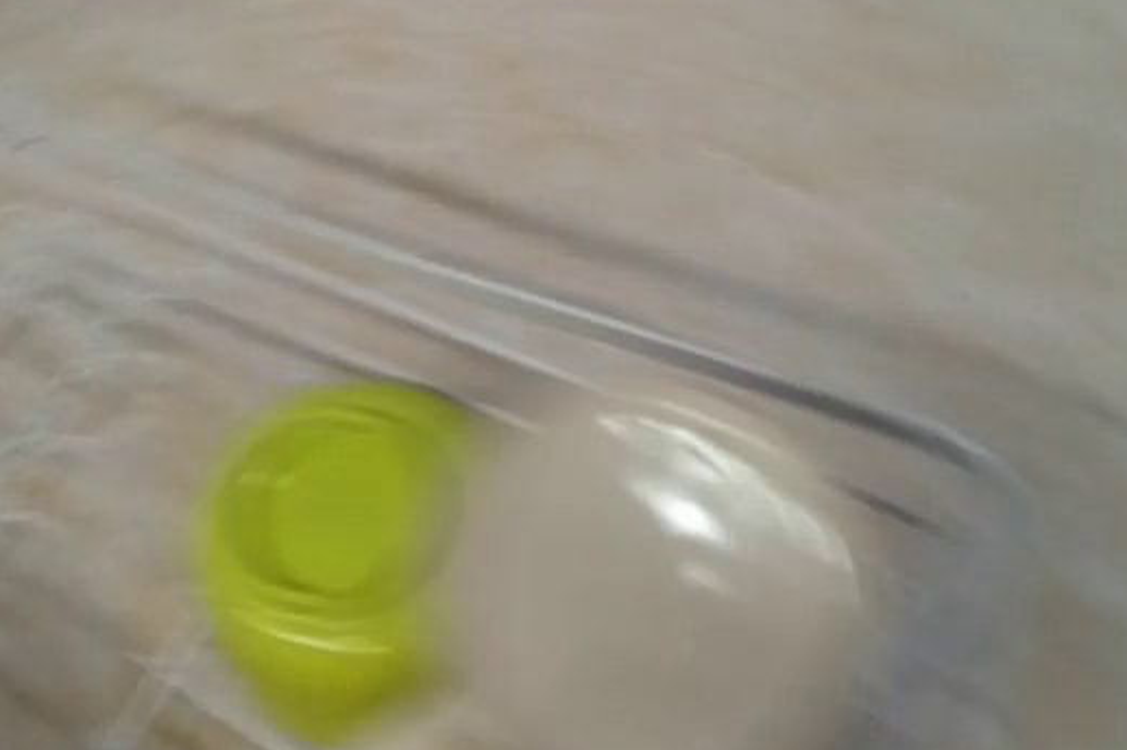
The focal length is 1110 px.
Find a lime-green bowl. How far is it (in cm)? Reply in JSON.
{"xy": [334, 489], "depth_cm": 30.1}
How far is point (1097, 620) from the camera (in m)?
0.300
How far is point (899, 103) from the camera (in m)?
0.423
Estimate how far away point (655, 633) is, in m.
0.171
